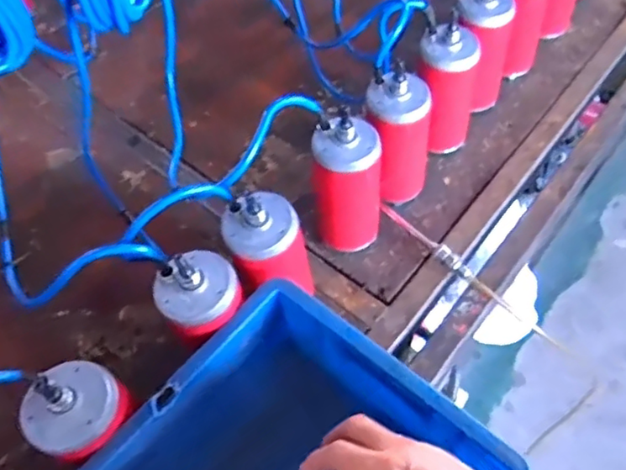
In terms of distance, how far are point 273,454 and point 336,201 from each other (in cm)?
28.4

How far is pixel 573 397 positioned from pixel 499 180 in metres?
0.841

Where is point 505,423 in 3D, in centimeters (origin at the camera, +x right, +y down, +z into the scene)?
(45.2, 44.1, 135.1)

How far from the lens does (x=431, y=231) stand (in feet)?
2.588

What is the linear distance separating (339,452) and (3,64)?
1.382ft

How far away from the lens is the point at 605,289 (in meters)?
1.500

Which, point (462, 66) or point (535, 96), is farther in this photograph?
point (535, 96)

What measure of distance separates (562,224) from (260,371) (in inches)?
47.28

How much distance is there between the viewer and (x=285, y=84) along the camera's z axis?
94.7cm

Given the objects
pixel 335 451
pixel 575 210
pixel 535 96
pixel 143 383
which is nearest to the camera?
pixel 335 451

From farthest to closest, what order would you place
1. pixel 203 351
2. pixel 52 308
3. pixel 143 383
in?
1. pixel 52 308
2. pixel 143 383
3. pixel 203 351

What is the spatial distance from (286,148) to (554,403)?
3.210ft

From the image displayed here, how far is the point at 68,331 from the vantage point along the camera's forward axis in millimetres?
741

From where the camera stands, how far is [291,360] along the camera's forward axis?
625 millimetres

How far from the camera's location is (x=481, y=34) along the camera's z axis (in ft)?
2.467

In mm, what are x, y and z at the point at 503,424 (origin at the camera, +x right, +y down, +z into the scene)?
(447, 441, 1347)

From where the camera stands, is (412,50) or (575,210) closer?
(412,50)

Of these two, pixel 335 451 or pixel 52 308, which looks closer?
pixel 335 451

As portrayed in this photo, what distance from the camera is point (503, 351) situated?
1.450 metres

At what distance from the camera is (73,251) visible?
32.30 inches

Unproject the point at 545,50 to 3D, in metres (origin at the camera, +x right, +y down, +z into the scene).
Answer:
(0.376, -0.298, 0.916)

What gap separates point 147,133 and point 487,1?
20.14 inches

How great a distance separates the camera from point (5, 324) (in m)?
0.751
